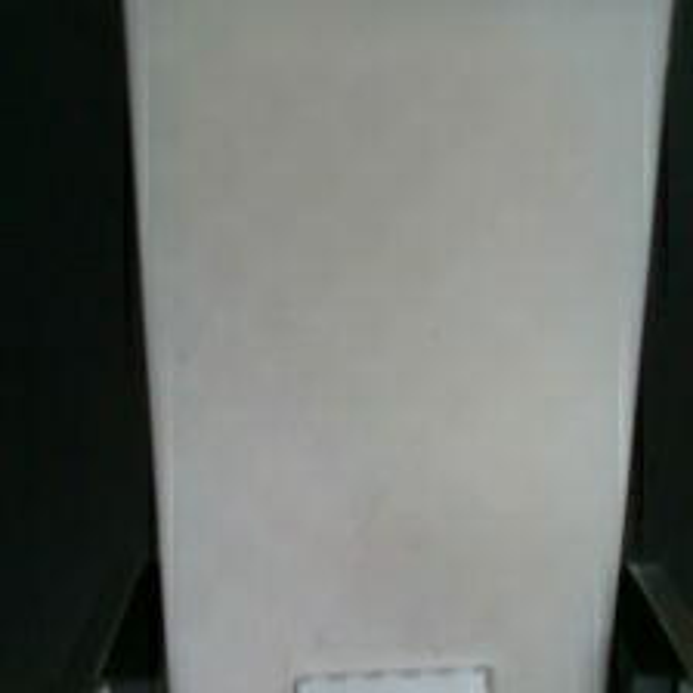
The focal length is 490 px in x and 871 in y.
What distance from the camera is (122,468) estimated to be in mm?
234

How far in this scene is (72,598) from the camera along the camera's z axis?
0.242 m

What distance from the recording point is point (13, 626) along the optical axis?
0.241 meters

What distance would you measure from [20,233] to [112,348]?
0.047 metres

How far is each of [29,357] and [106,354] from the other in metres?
0.034

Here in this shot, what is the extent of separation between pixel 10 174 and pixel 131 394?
73 millimetres

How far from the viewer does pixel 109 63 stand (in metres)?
0.210

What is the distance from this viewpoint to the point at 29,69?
0.206 meters

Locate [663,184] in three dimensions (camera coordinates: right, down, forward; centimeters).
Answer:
(15.2, -4.3, 23.8)

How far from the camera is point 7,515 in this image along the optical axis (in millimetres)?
234

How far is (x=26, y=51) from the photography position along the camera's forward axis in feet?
0.673

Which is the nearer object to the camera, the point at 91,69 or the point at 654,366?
the point at 91,69

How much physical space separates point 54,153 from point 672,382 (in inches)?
11.90

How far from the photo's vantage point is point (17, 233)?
0.216 metres

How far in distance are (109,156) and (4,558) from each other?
0.406ft

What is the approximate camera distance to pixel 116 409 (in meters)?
0.230

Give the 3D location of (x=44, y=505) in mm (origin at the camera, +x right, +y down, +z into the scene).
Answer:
(-146, 44, 234)

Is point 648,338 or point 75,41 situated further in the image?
point 648,338

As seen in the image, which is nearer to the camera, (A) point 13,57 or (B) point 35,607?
(A) point 13,57

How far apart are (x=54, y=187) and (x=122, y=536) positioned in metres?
0.096

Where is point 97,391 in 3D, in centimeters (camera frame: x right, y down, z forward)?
(-11.8, 1.3, 22.8)
